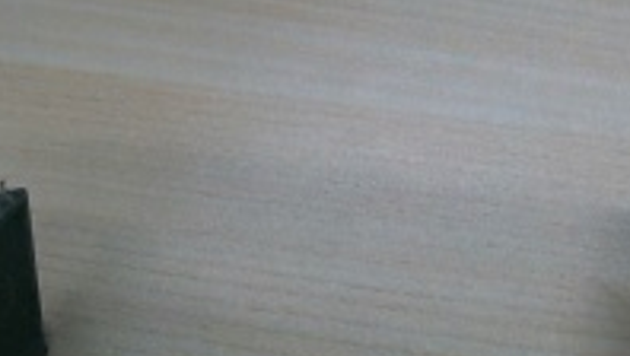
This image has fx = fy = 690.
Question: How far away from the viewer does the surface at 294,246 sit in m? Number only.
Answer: 0.107

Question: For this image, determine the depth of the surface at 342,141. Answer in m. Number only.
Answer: 0.115

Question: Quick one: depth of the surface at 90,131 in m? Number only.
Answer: 0.115

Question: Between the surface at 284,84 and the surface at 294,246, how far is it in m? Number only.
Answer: 0.030

